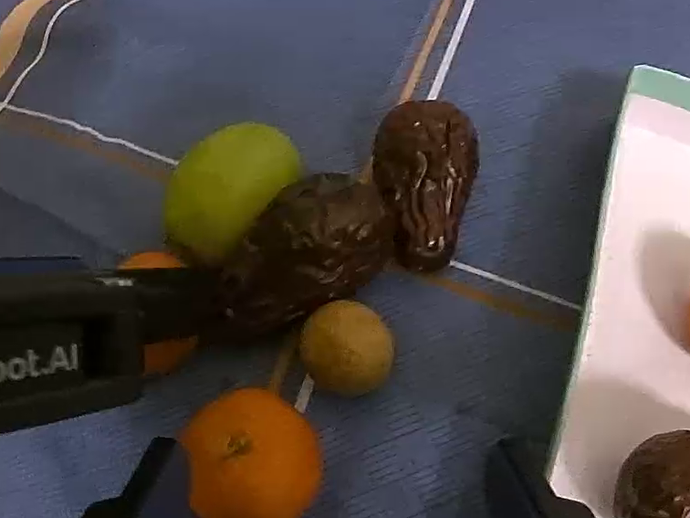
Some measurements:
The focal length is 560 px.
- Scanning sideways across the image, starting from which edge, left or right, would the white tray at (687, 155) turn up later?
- Left
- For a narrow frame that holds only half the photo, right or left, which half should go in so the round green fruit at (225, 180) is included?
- Left
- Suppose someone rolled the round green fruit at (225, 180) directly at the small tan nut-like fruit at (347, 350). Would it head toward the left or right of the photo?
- Right
